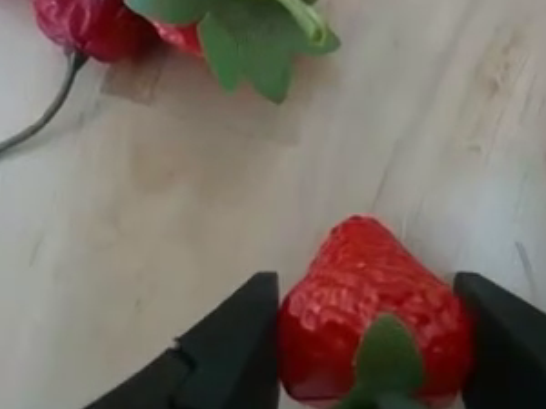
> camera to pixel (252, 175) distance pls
Around 11.9 centimeters.
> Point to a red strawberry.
(370, 309)
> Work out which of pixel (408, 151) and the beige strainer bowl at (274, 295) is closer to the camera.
No beige strainer bowl in this image.
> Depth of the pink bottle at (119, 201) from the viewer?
No pink bottle visible.
